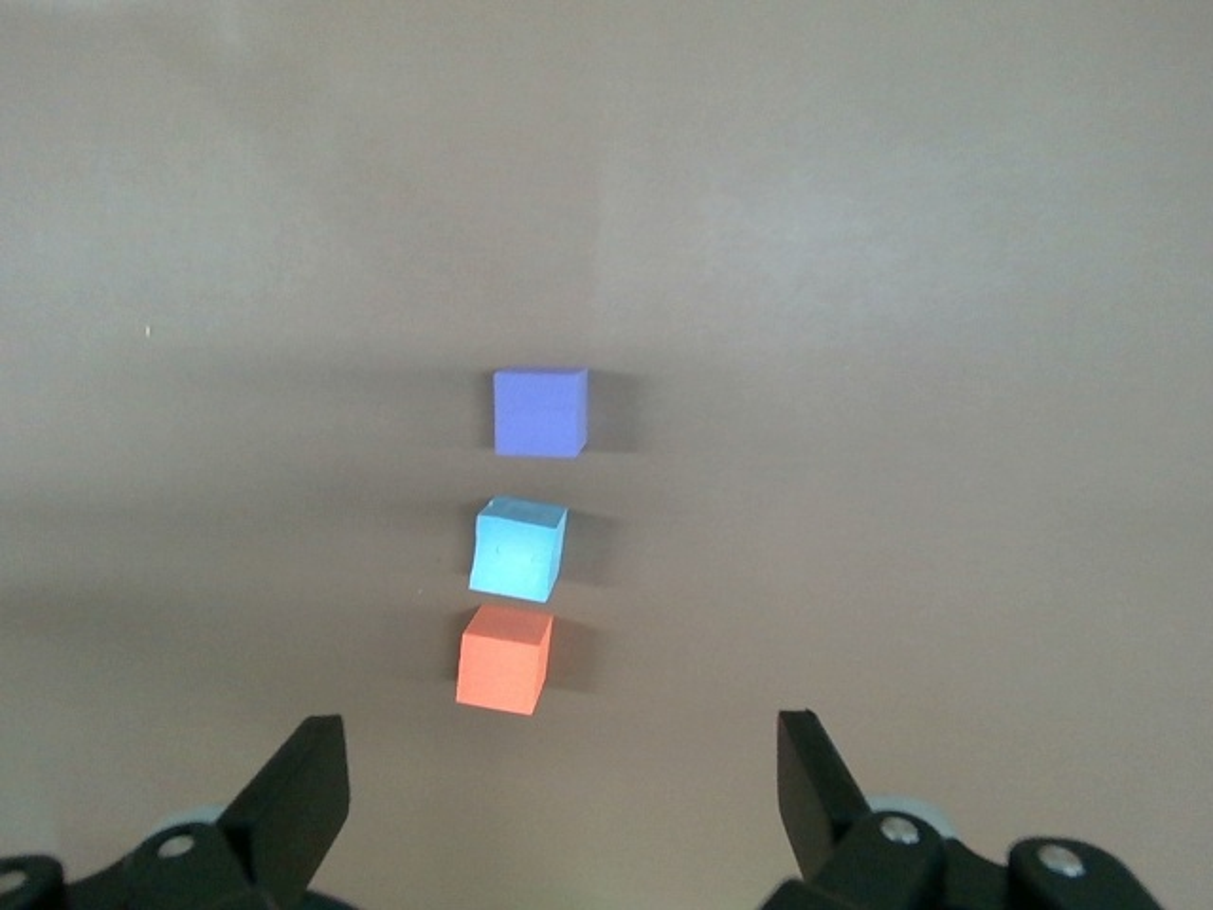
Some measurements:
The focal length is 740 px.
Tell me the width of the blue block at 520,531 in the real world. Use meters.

0.065 meters

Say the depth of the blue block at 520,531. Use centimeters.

55.3 centimeters

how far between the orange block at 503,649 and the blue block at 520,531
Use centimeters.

9.6 centimeters

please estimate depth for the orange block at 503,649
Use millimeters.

570 millimeters

